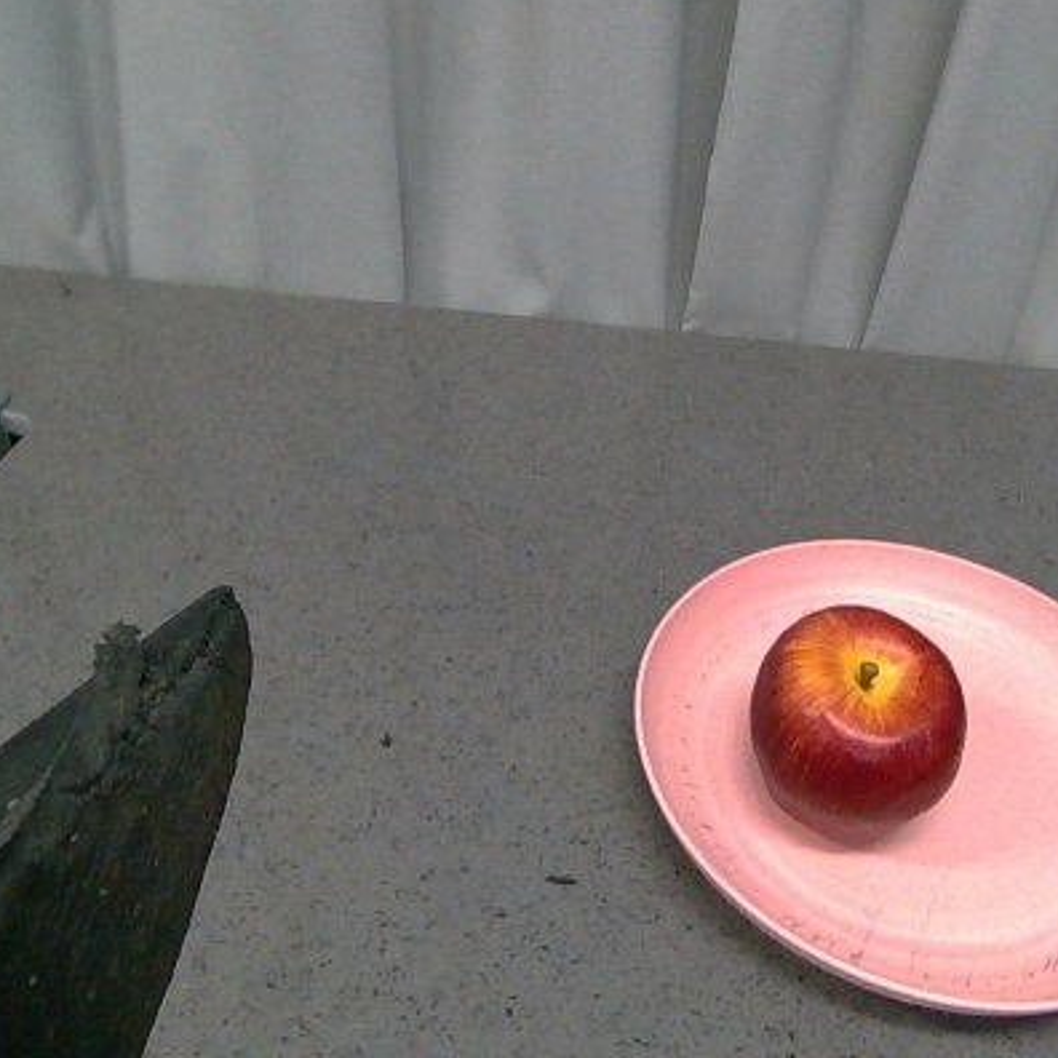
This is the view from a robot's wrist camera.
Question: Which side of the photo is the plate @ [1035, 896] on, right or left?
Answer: Right

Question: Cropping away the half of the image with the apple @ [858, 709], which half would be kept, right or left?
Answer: Left

